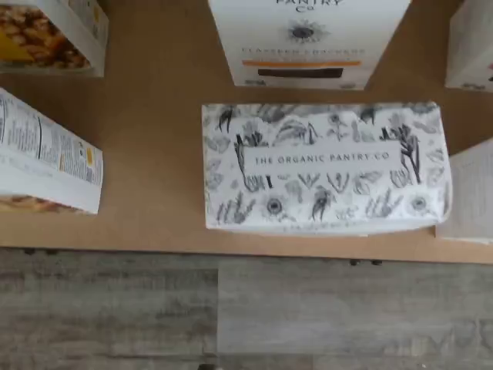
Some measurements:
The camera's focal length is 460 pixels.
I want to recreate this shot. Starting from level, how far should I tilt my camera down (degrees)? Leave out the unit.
81
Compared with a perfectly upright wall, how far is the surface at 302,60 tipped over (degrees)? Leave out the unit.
1
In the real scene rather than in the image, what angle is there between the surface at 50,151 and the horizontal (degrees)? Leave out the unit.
90
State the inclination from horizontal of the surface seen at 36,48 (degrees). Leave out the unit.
88
